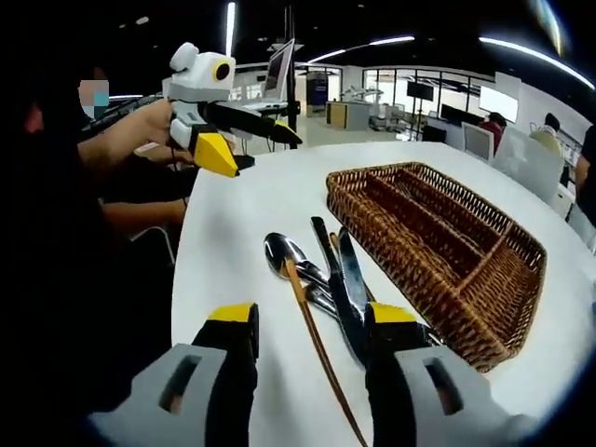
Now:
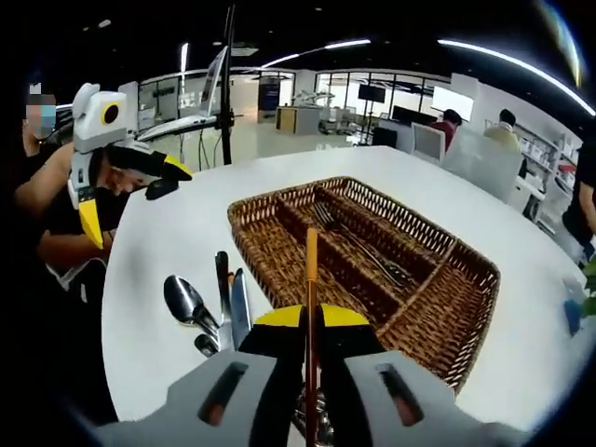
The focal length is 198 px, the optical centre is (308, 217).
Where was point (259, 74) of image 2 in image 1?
[306, 69]
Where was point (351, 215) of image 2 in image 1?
[429, 194]
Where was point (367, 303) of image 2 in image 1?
[452, 262]
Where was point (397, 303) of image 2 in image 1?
[478, 258]
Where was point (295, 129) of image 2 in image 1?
[346, 125]
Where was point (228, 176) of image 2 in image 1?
[304, 157]
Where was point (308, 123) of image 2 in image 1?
[359, 119]
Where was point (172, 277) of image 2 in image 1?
[273, 234]
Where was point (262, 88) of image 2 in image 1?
[310, 83]
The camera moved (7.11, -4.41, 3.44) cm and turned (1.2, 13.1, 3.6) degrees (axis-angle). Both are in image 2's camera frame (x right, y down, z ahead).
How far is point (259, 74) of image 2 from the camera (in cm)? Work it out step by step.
In image 1: (306, 69)
Lens distortion: too large to triangulate
Estimated depth ≈ 468.5 cm
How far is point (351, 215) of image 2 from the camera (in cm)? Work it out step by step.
In image 1: (429, 194)
Lens distortion: too large to triangulate
Estimated depth ≈ 30.7 cm
